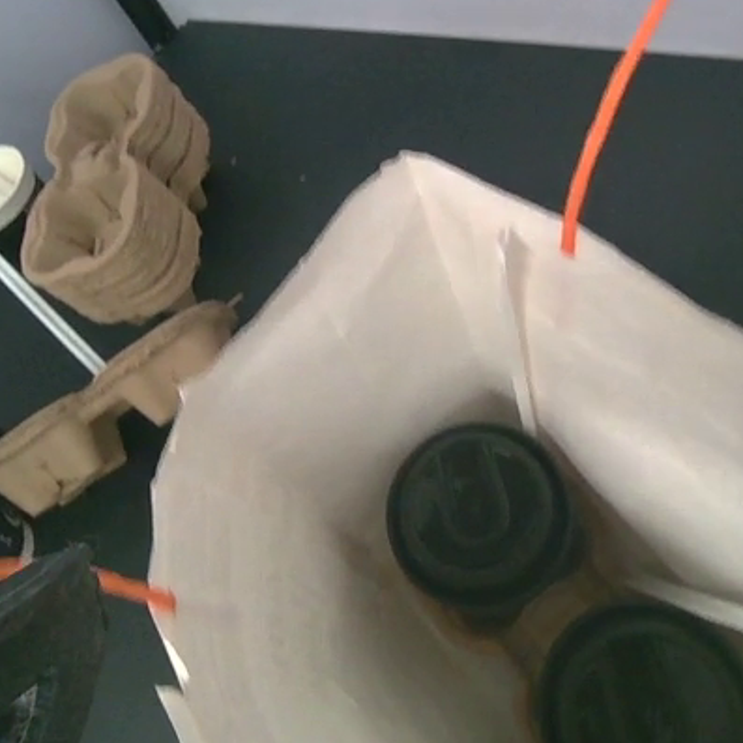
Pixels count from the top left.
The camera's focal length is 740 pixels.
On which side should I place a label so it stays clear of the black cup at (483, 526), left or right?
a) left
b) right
a
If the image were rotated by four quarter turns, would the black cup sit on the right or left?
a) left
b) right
b
